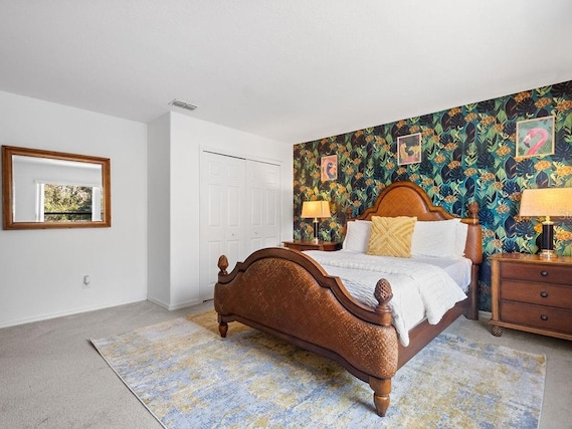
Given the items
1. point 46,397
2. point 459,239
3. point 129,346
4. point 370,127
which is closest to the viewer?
point 46,397

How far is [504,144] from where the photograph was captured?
308 cm

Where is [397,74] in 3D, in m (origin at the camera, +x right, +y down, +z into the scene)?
(0.98, -1.22, 2.65)

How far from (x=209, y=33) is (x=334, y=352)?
2254 mm

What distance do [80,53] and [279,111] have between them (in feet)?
6.28

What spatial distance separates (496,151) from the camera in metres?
3.13

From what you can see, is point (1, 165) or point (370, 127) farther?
point (370, 127)

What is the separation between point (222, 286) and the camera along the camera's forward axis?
2.81m

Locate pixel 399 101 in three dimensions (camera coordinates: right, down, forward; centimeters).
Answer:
(123, -121, 326)

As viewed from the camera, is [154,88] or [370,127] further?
[370,127]

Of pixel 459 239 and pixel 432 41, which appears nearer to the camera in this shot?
pixel 432 41

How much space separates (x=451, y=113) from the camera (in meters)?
3.44

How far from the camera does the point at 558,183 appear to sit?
279 centimetres

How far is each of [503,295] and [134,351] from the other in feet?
10.5

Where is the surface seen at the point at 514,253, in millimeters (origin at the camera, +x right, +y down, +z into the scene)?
(2237, 384, 2926)

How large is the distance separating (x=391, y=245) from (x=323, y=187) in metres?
1.82

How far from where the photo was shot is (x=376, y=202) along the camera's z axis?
13.1ft

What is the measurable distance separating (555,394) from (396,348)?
3.63ft

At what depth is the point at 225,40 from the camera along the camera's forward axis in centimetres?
217

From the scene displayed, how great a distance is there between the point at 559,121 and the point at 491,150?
0.58 metres

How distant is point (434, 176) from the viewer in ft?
11.7

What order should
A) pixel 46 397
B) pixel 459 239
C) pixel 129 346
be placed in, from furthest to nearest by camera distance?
1. pixel 459 239
2. pixel 129 346
3. pixel 46 397

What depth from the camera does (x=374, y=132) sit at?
4147mm
